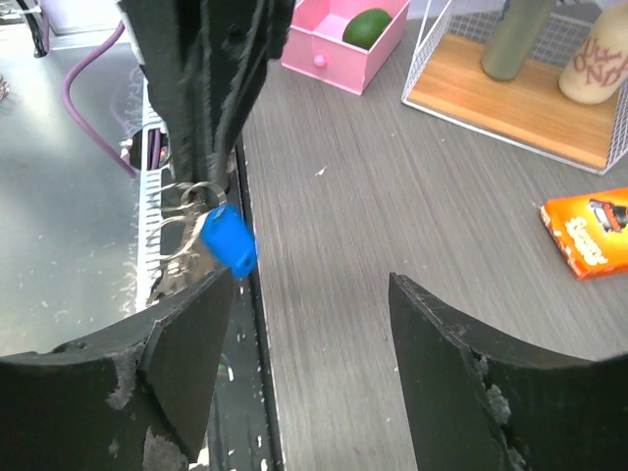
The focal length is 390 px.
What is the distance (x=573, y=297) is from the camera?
438 mm

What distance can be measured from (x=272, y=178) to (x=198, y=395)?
42.8 cm

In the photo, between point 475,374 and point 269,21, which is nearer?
point 475,374

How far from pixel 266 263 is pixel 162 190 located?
6.79 inches

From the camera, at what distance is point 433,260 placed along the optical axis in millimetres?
460

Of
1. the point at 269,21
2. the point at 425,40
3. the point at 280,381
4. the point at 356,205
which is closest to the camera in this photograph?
the point at 269,21

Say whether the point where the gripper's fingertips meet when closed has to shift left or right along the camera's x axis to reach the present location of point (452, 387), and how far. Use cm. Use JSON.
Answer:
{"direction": "right", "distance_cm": 3.2}

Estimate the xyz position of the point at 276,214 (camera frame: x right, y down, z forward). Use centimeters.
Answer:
(-5.0, -2.6, 49.0)

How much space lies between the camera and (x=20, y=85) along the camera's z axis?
1.968 feet

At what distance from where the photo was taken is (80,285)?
439 millimetres

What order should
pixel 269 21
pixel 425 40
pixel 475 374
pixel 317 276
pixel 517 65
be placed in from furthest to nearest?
1. pixel 517 65
2. pixel 425 40
3. pixel 317 276
4. pixel 269 21
5. pixel 475 374

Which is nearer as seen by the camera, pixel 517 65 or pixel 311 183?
pixel 311 183

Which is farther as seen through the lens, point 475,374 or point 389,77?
point 389,77

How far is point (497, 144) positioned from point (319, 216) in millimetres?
285

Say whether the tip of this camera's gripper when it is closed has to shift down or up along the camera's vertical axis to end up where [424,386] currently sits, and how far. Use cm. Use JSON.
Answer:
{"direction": "down", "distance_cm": 2.2}

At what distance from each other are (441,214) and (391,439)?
0.271m

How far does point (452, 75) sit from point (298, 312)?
450mm

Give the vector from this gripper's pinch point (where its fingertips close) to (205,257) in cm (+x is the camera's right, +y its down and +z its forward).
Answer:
(-4.9, -0.7, 3.2)

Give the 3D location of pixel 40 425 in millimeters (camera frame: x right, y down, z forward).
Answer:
(-37, 26, 52)

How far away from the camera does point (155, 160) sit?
0.531 meters

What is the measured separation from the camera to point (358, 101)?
591 millimetres

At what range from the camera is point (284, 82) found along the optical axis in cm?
61.1

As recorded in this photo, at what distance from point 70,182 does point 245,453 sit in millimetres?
411

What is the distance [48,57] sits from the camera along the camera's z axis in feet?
2.079

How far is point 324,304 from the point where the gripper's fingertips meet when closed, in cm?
29.0

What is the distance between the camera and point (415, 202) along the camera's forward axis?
1.643 feet

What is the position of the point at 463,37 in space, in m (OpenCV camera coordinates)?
(0.254, -0.338, 0.653)
